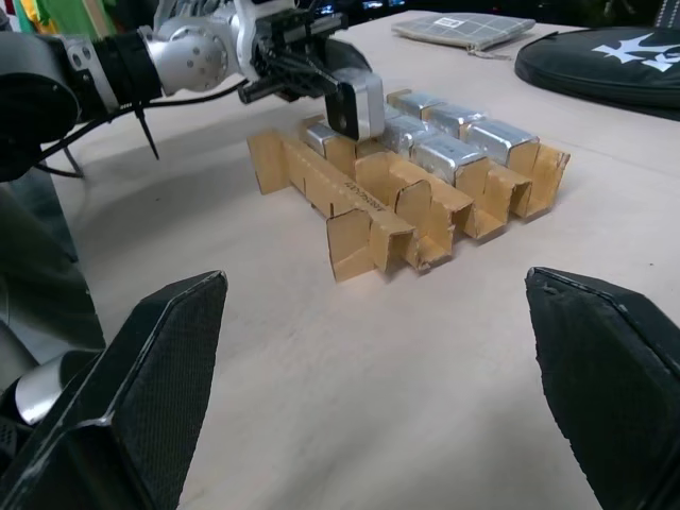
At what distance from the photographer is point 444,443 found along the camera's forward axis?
17.0 centimetres

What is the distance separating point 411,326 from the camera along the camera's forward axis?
222mm

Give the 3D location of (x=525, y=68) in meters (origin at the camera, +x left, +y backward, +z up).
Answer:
(-0.223, -0.489, 0.217)

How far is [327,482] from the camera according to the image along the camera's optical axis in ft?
0.543

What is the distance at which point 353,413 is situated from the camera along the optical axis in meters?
0.188

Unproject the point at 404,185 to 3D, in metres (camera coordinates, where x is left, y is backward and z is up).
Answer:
(-0.046, -0.281, 0.045)

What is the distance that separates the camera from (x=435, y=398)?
0.616ft

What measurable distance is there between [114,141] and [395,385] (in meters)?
0.439

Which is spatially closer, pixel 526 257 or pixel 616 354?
pixel 616 354

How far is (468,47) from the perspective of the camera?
59.7 centimetres

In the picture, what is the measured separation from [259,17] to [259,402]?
0.907ft

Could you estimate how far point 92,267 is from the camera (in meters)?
0.298

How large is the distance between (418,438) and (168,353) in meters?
0.137

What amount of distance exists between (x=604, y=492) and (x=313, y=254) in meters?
0.224

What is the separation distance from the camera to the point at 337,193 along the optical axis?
276 millimetres

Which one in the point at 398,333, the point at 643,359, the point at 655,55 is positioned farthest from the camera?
the point at 655,55

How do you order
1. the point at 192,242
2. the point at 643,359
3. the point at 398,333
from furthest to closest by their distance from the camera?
the point at 192,242 → the point at 398,333 → the point at 643,359

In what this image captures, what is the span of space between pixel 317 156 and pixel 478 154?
12.0 cm

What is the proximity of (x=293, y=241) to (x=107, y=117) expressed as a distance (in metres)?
0.206

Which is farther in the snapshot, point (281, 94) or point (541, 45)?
point (541, 45)

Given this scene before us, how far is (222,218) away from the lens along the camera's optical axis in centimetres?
33.2

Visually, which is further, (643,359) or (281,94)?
(281,94)

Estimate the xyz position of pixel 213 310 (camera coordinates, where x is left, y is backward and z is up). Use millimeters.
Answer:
(27, -92, -13)
